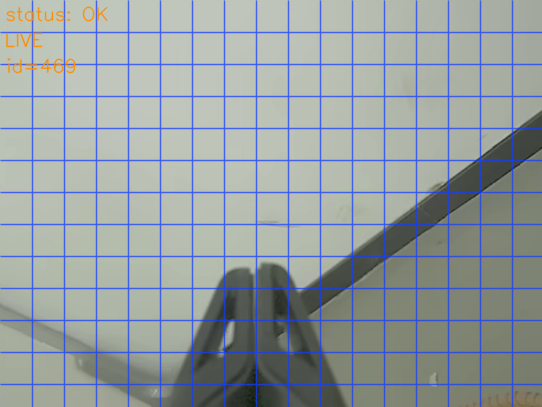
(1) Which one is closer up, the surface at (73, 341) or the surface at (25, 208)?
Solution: The surface at (25, 208)
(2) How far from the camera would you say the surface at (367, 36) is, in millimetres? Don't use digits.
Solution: Six hundred thirty-nine millimetres
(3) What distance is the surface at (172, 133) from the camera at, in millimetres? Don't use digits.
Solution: Seven hundred thirteen millimetres
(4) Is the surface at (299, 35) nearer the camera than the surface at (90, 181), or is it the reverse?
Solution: The surface at (299, 35)
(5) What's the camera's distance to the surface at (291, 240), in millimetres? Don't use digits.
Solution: Eight hundred twenty-eight millimetres
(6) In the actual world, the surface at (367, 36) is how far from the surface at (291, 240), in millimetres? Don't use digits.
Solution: Three hundred six millimetres
